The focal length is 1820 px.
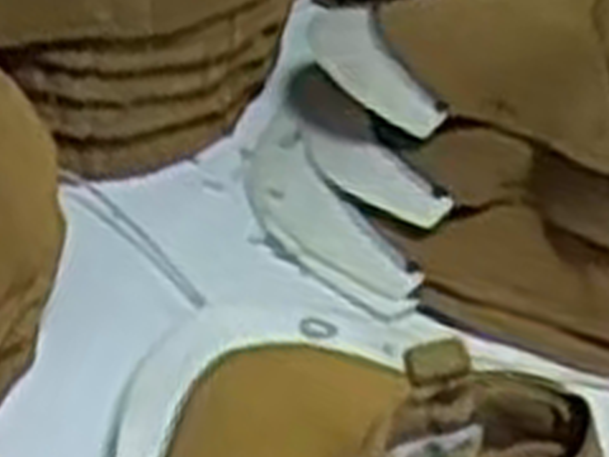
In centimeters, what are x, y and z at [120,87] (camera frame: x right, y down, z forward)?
(-9.2, -7.1, 91.2)

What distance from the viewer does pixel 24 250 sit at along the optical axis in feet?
2.497

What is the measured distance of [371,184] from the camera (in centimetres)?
91.5

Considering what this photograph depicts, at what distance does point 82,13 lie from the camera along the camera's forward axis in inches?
35.05

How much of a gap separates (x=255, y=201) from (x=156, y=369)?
0.166m

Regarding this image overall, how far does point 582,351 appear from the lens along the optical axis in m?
0.870

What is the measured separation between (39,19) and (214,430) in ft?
0.834

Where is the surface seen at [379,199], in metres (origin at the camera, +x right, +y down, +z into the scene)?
(0.036, -0.014, 0.909)

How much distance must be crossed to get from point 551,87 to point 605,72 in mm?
45

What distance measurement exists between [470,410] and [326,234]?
288 millimetres

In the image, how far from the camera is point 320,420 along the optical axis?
78.5 cm

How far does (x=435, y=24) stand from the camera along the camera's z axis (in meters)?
0.884

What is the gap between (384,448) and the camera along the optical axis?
64.3 cm

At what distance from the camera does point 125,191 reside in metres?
0.942

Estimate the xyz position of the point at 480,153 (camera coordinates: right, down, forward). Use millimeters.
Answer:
(83, -36, 883)

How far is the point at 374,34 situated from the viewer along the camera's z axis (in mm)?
910
